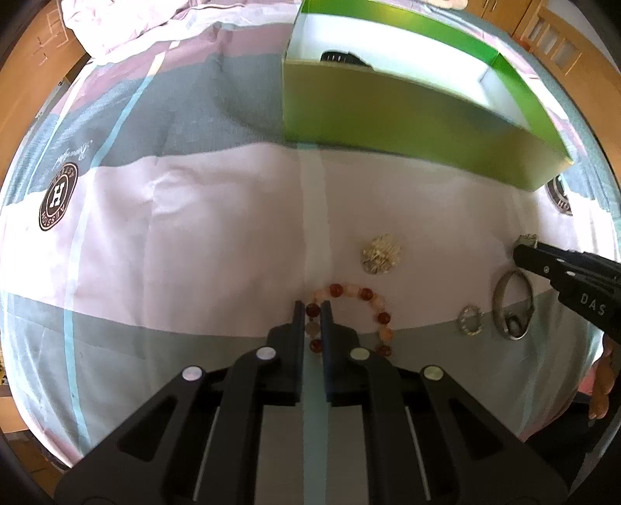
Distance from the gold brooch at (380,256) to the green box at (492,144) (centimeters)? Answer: approx. 12.9 centimeters
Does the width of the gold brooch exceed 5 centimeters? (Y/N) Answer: N
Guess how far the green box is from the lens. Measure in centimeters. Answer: approx. 13.0 centimeters
